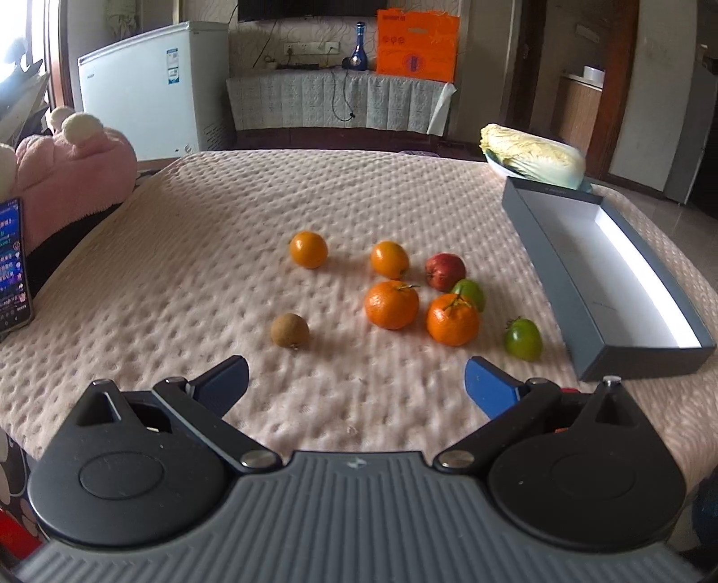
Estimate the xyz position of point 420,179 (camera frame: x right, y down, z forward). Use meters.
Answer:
(0.094, -0.153, 0.483)

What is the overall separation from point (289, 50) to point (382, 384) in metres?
2.226

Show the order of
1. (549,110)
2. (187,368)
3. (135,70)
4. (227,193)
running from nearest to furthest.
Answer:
(187,368) < (227,193) < (135,70) < (549,110)

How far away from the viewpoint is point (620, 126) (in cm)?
181.2

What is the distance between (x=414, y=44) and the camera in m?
1.372

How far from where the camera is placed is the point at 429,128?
1.661 metres

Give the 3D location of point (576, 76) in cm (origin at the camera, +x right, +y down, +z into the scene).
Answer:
(215.9, -202.6, 231.5)

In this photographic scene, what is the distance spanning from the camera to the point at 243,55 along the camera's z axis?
68.98 inches

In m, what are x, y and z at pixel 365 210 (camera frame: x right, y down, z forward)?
(0.009, -0.084, 0.394)

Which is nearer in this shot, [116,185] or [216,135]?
[116,185]

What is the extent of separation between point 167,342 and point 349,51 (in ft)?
6.965

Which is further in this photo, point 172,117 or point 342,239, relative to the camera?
point 172,117

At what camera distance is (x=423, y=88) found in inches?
59.61

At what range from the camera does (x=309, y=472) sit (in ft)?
0.177

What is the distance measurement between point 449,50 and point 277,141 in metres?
1.076

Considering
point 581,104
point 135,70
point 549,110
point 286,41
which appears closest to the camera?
point 135,70

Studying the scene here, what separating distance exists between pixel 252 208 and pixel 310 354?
234mm

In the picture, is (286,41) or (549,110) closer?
(286,41)

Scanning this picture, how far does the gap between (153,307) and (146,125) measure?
1790 millimetres

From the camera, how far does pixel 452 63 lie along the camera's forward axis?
4.630 feet

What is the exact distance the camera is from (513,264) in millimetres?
325

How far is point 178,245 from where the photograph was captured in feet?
1.057

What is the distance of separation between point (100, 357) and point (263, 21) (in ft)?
7.409
